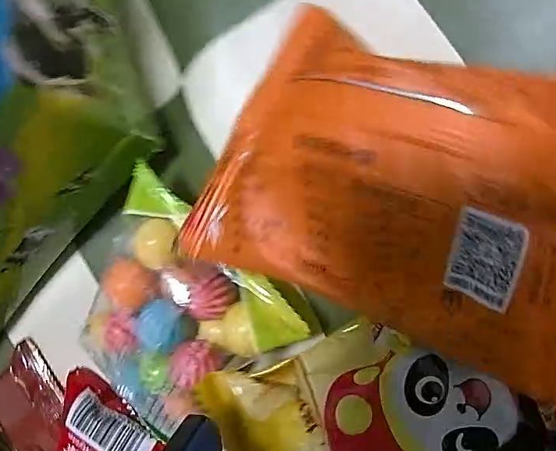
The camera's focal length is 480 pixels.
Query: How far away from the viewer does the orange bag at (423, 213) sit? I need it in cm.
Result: Roughly 9.2 centimetres.
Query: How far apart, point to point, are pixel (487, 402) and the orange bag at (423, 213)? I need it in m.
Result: Estimated: 0.043 metres.
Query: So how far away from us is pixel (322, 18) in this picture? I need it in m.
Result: Approximately 0.117 metres.
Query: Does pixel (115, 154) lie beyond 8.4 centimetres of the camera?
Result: Yes
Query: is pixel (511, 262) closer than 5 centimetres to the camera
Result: No
